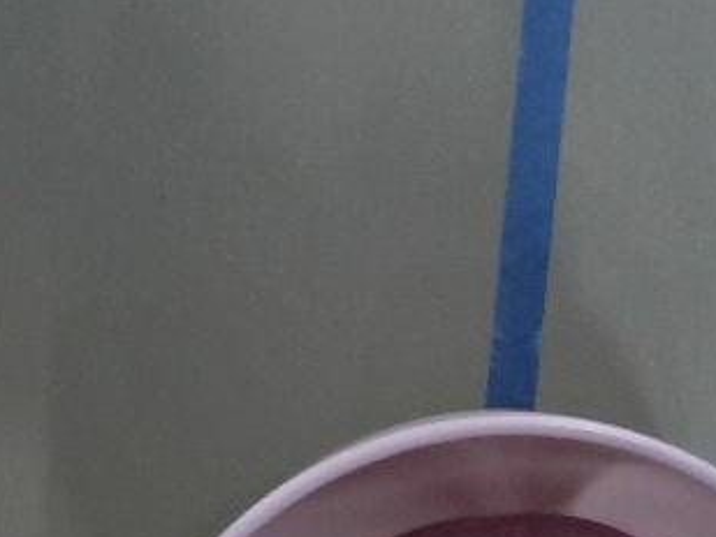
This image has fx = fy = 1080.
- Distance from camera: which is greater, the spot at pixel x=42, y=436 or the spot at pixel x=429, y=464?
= spot at pixel x=42, y=436
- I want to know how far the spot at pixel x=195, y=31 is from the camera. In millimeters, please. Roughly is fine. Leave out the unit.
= 205
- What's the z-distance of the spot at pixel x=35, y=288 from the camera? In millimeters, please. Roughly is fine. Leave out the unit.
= 209
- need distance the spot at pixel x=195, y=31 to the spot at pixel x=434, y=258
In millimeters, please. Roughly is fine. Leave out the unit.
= 63
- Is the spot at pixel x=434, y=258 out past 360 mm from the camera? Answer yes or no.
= No.
